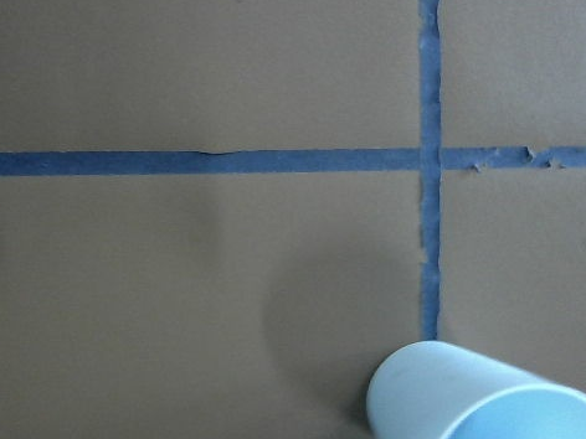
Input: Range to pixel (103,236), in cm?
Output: approx. 24.2 cm
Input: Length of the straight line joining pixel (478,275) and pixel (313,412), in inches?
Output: approx. 3.9 in
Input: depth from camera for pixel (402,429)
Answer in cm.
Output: approx. 21.8 cm
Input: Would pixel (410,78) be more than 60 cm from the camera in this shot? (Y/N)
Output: N
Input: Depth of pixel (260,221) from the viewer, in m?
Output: approx. 0.254 m
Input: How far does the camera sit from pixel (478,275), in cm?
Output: approx. 27.6 cm
